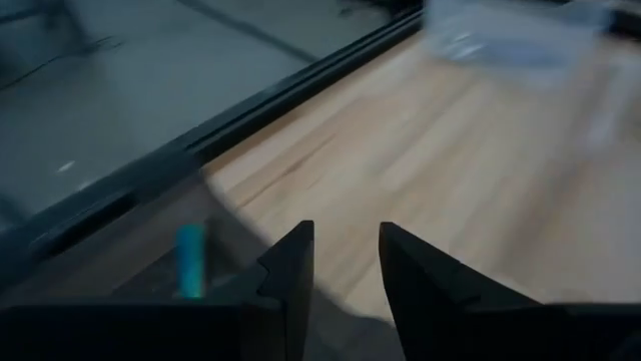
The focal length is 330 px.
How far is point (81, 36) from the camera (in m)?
2.195
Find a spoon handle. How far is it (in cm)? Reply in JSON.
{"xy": [190, 259], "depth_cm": 24.0}
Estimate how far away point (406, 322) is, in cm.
8.3
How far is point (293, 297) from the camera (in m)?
0.065
